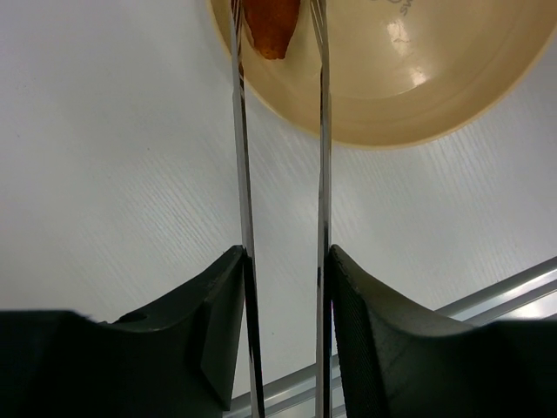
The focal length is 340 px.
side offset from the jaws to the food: Left: 0.8 cm
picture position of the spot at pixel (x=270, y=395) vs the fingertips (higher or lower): Lower
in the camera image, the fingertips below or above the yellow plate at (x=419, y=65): Below
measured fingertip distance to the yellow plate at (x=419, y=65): 15.1 cm
